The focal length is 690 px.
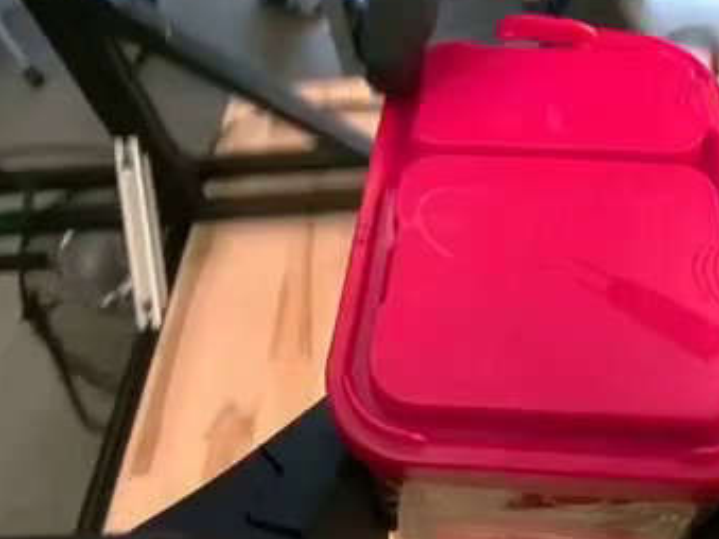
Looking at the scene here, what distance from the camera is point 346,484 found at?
7.3cm

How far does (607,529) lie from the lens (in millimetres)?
78

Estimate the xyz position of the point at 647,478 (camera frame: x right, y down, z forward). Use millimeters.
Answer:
(28, 21, 64)

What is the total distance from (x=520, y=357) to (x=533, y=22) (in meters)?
0.051

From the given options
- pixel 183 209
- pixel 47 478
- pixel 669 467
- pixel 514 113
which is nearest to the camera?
pixel 669 467

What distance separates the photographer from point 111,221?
2.239 feet

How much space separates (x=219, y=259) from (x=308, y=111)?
165mm

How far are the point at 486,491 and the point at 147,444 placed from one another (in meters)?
0.509

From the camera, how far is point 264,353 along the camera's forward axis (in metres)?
0.566

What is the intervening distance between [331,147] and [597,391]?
525 mm

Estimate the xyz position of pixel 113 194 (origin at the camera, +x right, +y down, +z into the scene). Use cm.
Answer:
(-22.8, -7.1, 69.5)

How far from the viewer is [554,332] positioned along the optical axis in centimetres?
6.9

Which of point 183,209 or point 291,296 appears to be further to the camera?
point 183,209

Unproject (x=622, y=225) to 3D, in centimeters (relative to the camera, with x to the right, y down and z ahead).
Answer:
(2.9, -0.5, 7.4)

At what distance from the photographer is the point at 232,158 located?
0.685 meters

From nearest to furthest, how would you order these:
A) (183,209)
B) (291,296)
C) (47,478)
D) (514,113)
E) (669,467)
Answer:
(669,467) → (514,113) → (291,296) → (183,209) → (47,478)

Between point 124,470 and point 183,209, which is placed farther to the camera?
point 183,209

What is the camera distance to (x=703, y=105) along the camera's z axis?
0.081m

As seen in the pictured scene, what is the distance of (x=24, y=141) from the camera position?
7.268 ft

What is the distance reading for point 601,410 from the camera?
64 millimetres

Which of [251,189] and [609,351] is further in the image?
[251,189]

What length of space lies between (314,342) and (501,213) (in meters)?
0.492

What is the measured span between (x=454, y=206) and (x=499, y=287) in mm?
12
